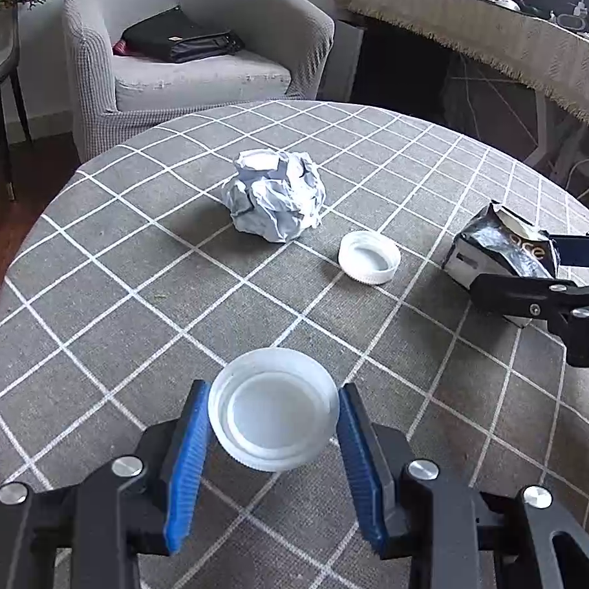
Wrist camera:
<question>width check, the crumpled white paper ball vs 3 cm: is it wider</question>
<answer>Yes</answer>
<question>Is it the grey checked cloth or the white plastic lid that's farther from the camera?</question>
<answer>The grey checked cloth</answer>
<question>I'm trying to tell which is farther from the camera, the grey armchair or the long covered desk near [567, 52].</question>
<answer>The grey armchair</answer>
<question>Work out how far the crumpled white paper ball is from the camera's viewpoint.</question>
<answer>Roughly 18.0 cm</answer>
